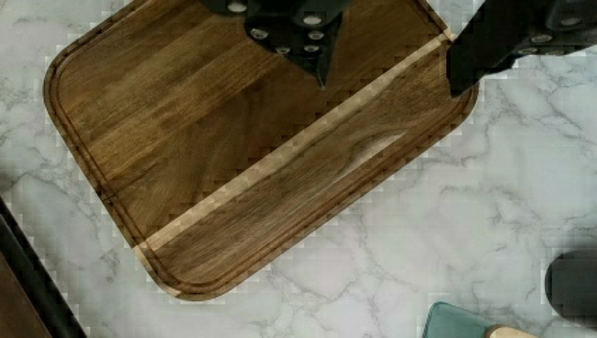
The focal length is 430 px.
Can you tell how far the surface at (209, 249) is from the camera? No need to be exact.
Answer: Roughly 17 inches.
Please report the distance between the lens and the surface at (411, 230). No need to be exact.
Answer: Roughly 17 inches.
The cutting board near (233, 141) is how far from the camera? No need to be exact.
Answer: Roughly 18 inches.
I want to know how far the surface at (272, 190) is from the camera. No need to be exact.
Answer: Roughly 17 inches.
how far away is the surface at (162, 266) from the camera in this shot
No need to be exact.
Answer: Roughly 17 inches.
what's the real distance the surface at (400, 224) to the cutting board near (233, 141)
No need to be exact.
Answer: Roughly 8 inches.
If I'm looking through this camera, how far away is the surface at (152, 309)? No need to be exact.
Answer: Roughly 17 inches.
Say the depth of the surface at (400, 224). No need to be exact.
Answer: Roughly 17 inches.
